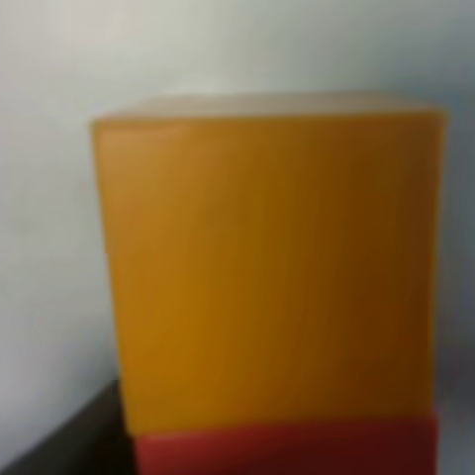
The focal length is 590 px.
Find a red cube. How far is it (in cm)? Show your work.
Location: (285, 444)
Endpoints: (134, 444), (434, 444)
Size in the image = 434 - 134 = 300 px
Actual size ~ 4.2 cm
Depth = focal length * actual size / size in the image = 590 * 4.2 / 300 = 8.3 cm
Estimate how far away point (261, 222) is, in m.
0.071
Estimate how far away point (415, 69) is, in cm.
10.1
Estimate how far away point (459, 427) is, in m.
0.124
